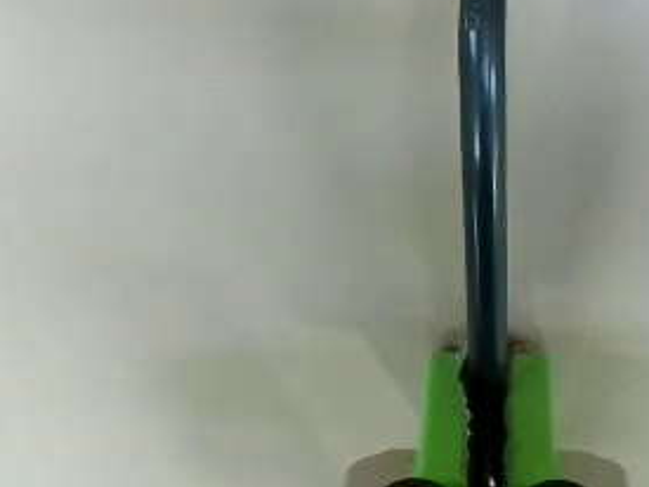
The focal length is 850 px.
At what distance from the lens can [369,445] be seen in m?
0.17

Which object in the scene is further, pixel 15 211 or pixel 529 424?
pixel 15 211

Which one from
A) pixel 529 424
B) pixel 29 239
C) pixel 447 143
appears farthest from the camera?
pixel 29 239

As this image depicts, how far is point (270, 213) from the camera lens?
154 millimetres

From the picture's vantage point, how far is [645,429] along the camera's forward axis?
15.7cm

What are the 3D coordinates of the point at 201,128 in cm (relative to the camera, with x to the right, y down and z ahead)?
(-2.2, -2.0, 15.0)

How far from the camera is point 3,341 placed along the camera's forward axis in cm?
17.5

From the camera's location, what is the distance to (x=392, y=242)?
0.497 feet

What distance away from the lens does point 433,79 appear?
140 millimetres

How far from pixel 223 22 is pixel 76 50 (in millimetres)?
29

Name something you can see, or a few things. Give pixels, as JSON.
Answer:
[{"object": "cable", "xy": [480, 57]}]

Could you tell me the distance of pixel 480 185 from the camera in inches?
5.22

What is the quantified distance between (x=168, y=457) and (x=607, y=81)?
0.12 metres

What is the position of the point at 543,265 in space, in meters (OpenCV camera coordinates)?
(0.039, 0.004, 0.148)

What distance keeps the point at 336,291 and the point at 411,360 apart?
1.9cm

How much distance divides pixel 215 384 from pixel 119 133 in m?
0.05

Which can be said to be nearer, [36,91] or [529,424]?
[529,424]

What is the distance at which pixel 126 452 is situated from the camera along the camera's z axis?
0.18 metres
